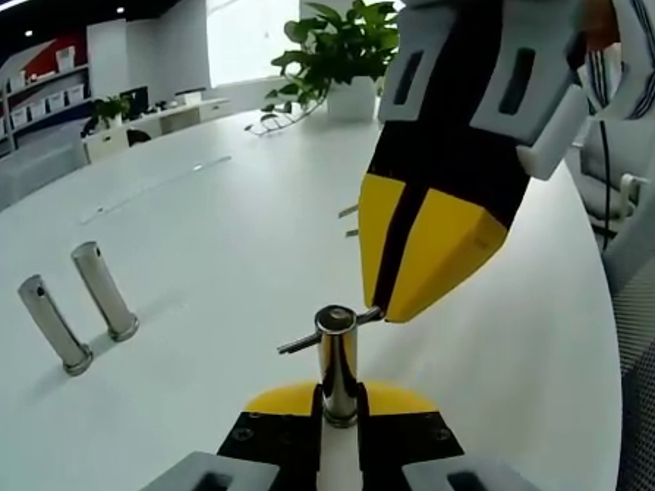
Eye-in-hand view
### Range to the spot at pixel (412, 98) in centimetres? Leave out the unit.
10.3

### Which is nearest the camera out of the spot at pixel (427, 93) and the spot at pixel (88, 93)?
spot at pixel (427, 93)

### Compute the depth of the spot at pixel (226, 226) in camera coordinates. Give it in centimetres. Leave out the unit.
29.5

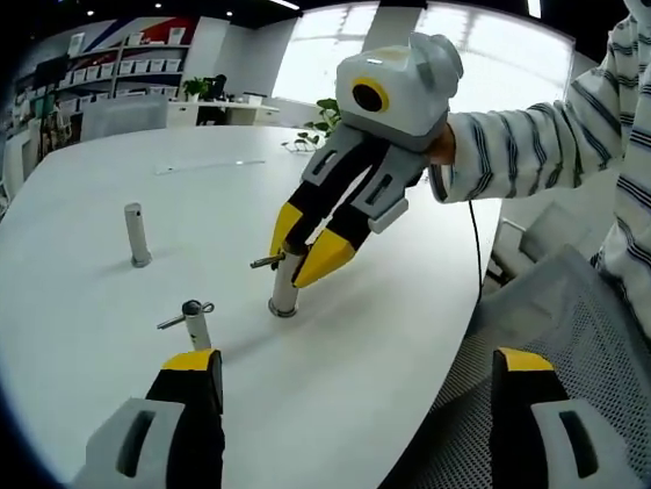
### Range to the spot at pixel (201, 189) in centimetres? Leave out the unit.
39.1

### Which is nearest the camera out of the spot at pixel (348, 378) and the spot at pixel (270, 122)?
spot at pixel (348, 378)

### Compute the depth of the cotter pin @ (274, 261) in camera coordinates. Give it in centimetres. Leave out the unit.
17.5

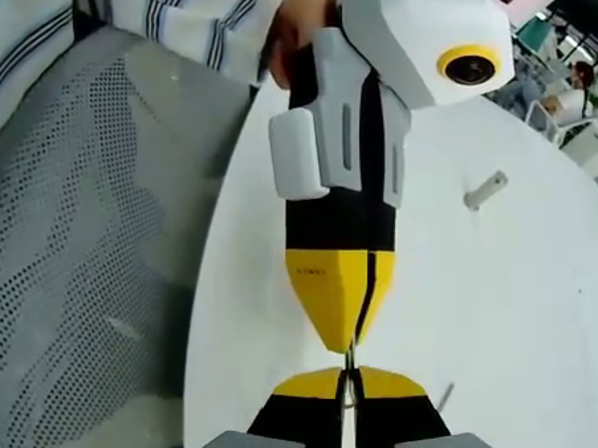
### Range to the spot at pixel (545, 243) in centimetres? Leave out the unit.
32.6

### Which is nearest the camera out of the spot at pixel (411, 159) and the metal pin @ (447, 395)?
metal pin @ (447, 395)

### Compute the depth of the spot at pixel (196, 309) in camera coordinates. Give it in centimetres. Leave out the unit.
19.9

